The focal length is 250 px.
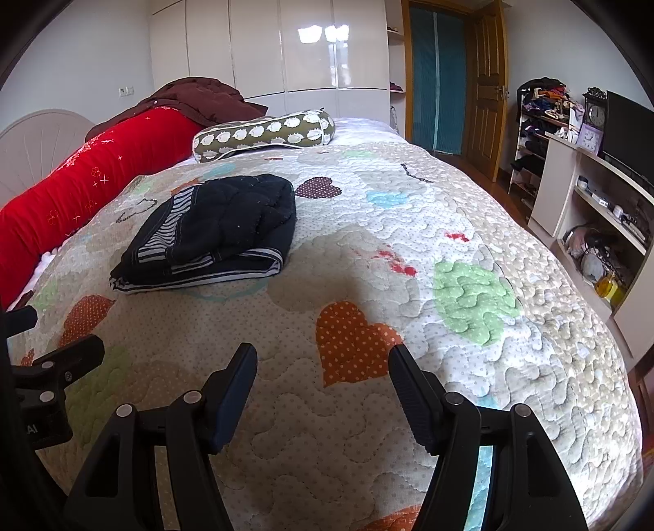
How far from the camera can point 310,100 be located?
5.333ft

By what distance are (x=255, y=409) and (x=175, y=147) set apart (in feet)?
2.94

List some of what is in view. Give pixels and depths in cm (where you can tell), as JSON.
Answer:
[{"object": "wardrobe", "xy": [286, 49]}, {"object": "wooden door", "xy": [486, 102], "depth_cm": 163.8}, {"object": "clock", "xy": [596, 116]}]

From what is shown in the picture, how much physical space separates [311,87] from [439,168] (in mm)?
1810

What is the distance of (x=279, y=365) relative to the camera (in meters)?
0.14

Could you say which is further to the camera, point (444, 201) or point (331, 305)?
point (444, 201)

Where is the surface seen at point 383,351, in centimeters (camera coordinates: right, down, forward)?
(3.6, 4.1, 14.1)

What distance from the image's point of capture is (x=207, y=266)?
197mm

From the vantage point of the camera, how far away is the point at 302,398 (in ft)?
0.40

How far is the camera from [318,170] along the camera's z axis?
38.9 centimetres

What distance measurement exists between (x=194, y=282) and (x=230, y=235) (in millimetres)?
53

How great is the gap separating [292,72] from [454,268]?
2101 mm

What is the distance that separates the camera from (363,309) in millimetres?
166

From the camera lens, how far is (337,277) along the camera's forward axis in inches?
7.52

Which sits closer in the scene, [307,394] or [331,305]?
[307,394]

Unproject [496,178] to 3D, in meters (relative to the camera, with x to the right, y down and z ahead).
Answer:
(1.684, -0.996, 1.864)

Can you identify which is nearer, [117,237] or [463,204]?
[463,204]

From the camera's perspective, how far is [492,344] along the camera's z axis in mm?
131
